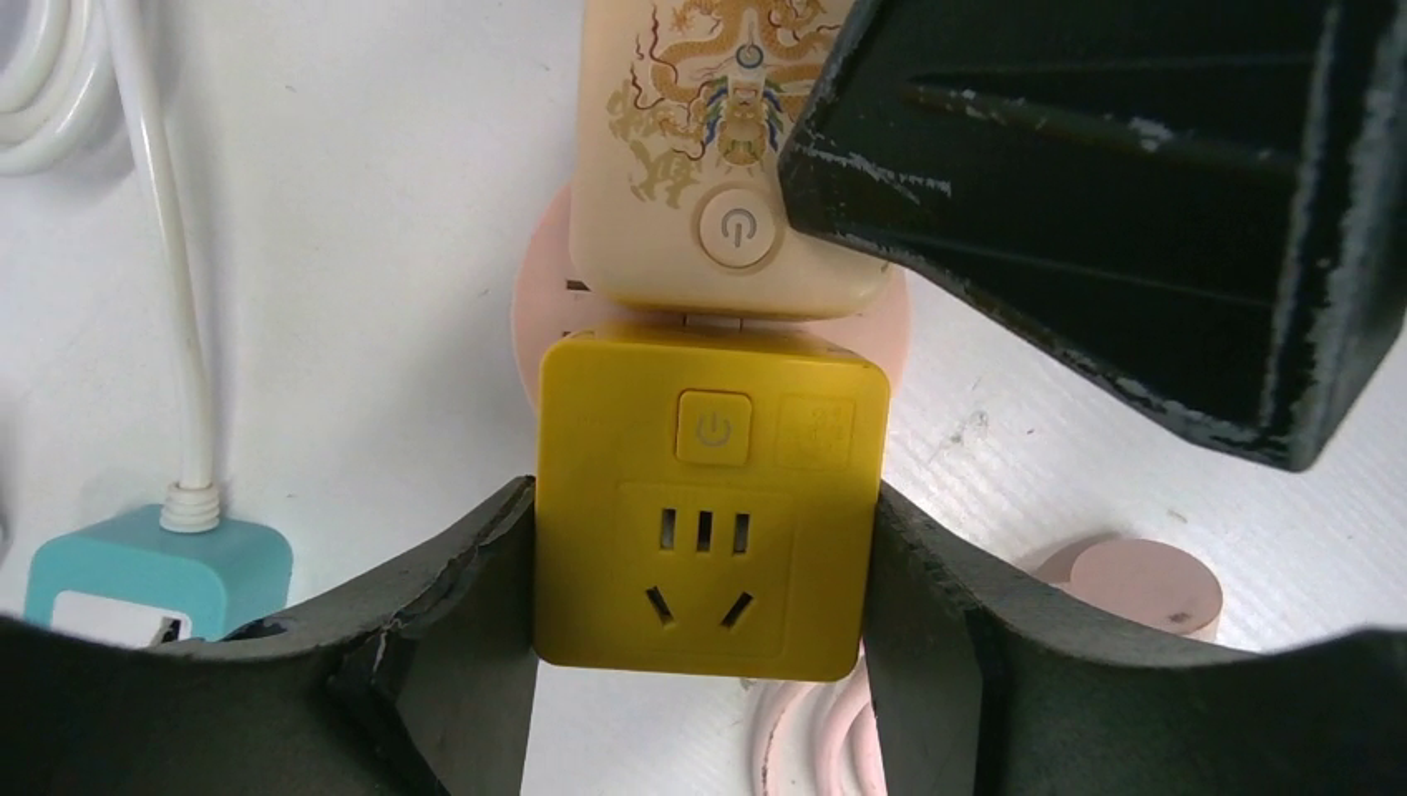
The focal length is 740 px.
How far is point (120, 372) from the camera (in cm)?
20.8
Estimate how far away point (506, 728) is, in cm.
11.2
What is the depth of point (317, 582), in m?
0.216
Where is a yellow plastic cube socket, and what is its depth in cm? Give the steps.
Location: (710, 440)
Endpoints: (538, 491), (872, 510)
Apparent size = sqrt((872 - 538)^2 + (510 - 491)^2) = 335 px
Actual size: about 5.6 cm
Depth = focal length * actual size / apparent size = 740 * 5.6 / 335 = 12.4 cm
